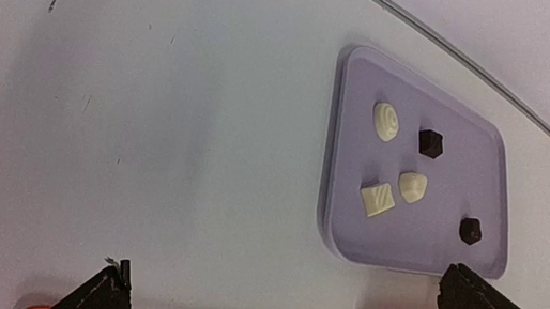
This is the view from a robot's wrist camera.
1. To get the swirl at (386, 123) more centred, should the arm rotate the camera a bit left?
no
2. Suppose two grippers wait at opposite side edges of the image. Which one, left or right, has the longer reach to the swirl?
left
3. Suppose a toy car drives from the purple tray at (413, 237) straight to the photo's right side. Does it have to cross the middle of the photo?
no
